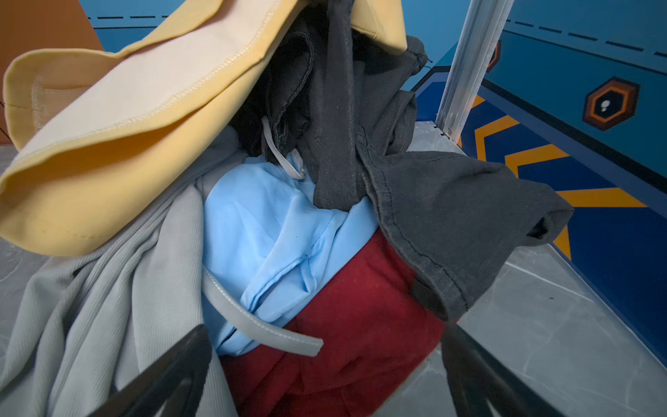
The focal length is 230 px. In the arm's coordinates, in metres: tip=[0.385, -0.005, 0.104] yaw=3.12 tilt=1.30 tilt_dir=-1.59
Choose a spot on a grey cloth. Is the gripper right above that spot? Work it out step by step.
Grey cloth: pixel (109, 306)
Where the gripper would land: (324, 377)
Error right in the image ≈ -0.112 m
Error up in the image ≈ 0.022 m
Image right, in the arm's axes = (cos(yaw), sin(yaw)) = (cos(3.12), sin(3.12)) = (-1.000, 0.022)
Image up, in the arm's axes = (-sin(yaw), cos(yaw)) = (-0.022, -1.000)
Move = error right · image right + error up · image up = -0.112 · (-1.000, 0.022) + 0.022 · (-0.022, -1.000) = (0.112, -0.024) m
Target = tip + move = (0.385, -0.005) + (0.112, -0.024) = (0.497, -0.029) m
Distance to move = √(0.112² + (-0.024)²) = 0.115 m
Lined up (within 0.02 m)? 0.115 ≥ 0.02, so no
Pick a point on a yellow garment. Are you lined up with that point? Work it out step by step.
Yellow garment: pixel (112, 119)
Where the gripper would land: (324, 377)
Error right in the image ≈ -0.126 m
Error up in the image ≈ 0.100 m
Image right, in the arm's axes = (cos(yaw), sin(yaw)) = (cos(3.12), sin(3.12)) = (-1.000, 0.022)
Image up, in the arm's axes = (-sin(yaw), cos(yaw)) = (-0.022, -1.000)
Move = error right · image right + error up · image up = -0.126 · (-1.000, 0.022) + 0.100 · (-0.022, -1.000) = (0.124, -0.103) m
Target = tip + move = (0.385, -0.005) + (0.124, -0.103) = (0.509, -0.108) m
Distance to move = √(0.124² + (-0.103)²) = 0.161 m
Lined up (within 0.02 m)? 0.161 ≥ 0.02, so no
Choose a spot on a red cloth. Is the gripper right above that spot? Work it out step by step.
Red cloth: pixel (380, 333)
Where the gripper would land: (324, 377)
Error right in the image ≈ 0.036 m
Error up in the image ≈ 0.022 m
Image right, in the arm's axes = (cos(yaw), sin(yaw)) = (cos(3.12), sin(3.12)) = (-1.000, 0.022)
Image up, in the arm's axes = (-sin(yaw), cos(yaw)) = (-0.022, -1.000)
Move = error right · image right + error up · image up = 0.036 · (-1.000, 0.022) + 0.022 · (-0.022, -1.000) = (-0.036, -0.021) m
Target = tip + move = (0.385, -0.005) + (-0.036, -0.021) = (0.349, -0.026) m
Distance to move = √((-0.036)² + (-0.021)²) = 0.042 m
Lined up (within 0.02 m)? 0.042 ≥ 0.02, so no
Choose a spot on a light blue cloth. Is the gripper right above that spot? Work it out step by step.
Light blue cloth: pixel (279, 245)
Where the gripper would land: (324, 377)
Error right in the image ≈ -0.027 m
Error up in the image ≈ 0.053 m
Image right, in the arm's axes = (cos(yaw), sin(yaw)) = (cos(3.12), sin(3.12)) = (-1.000, 0.022)
Image up, in the arm's axes = (-sin(yaw), cos(yaw)) = (-0.022, -1.000)
Move = error right · image right + error up · image up = -0.027 · (-1.000, 0.022) + 0.053 · (-0.022, -1.000) = (0.026, -0.054) m
Target = tip + move = (0.385, -0.005) + (0.026, -0.054) = (0.411, -0.059) m
Distance to move = √(0.026² + (-0.054)²) = 0.060 m
Lined up (within 0.02 m)? 0.060 ≥ 0.02, so no
